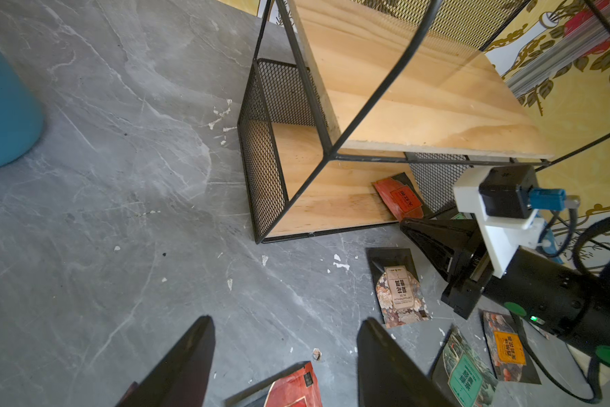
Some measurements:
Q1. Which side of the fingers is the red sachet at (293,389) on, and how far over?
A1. 0.4 in right.

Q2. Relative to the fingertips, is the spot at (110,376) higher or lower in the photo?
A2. Lower.

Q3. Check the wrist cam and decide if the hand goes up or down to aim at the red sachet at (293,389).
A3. Down.

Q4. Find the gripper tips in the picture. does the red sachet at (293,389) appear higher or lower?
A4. Lower.

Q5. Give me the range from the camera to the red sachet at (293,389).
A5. Approx. 8.4 in.

